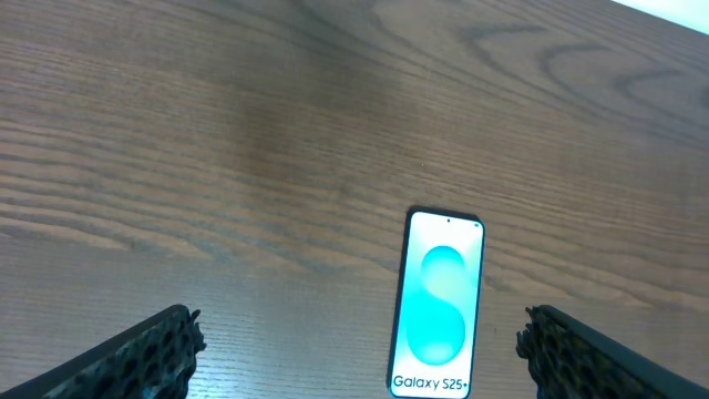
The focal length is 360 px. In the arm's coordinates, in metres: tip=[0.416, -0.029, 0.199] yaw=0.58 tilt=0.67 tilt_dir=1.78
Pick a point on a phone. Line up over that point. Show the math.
Phone: pixel (444, 234)
Going straight down, the gripper lands at: (286, 280)
Gap right in the image ≈ 0.135 m
Gap up in the image ≈ 0.040 m
Image right, in the arm's axes = (cos(yaw), sin(yaw)) = (cos(0.58), sin(0.58)) = (0.836, 0.548)
Image up, in the arm's axes = (-sin(yaw), cos(yaw)) = (-0.548, 0.836)
Move = gap right × image right + gap up × image up = 0.135 × (0.836, 0.548) + 0.040 × (-0.548, 0.836) = (0.091, 0.107) m
Goal = tip + move = (0.416, -0.029) + (0.091, 0.107) = (0.507, 0.078) m
Distance to move = √(0.091² + 0.107²) = 0.140 m
Lined up to begin with (within 0.02 m)? 0.140 ≥ 0.02, so no
